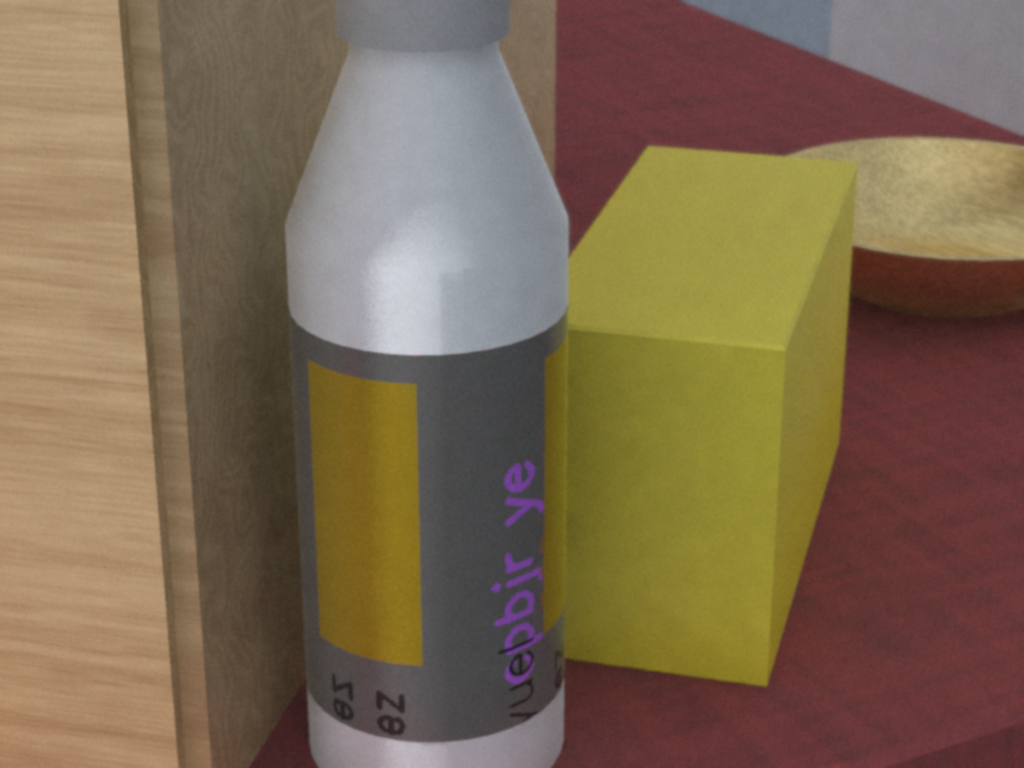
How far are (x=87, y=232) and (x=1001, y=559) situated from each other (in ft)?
0.79

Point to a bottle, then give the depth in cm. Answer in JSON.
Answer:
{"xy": [430, 401], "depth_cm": 36.0}

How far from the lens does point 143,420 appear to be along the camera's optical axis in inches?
13.99

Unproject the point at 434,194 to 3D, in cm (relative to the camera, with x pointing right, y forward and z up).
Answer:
(-1.3, 35.0, 3.2)

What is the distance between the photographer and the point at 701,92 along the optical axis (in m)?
0.85

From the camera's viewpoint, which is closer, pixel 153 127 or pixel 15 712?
pixel 153 127

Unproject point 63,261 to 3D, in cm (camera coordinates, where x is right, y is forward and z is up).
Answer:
(-7.5, 34.7, 2.0)

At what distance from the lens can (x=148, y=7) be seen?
0.33 meters

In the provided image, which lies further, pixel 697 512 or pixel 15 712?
pixel 697 512

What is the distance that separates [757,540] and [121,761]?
13.2cm

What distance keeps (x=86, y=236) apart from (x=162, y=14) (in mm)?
40

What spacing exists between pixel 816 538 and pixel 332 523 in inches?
6.20

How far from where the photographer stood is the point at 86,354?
353 mm

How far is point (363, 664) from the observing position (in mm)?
385

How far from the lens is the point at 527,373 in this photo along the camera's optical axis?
1.199ft

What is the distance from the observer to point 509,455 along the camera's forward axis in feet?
1.21

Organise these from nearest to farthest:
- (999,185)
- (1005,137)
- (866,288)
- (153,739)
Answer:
(153,739) → (866,288) → (999,185) → (1005,137)

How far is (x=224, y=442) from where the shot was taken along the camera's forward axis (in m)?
0.38
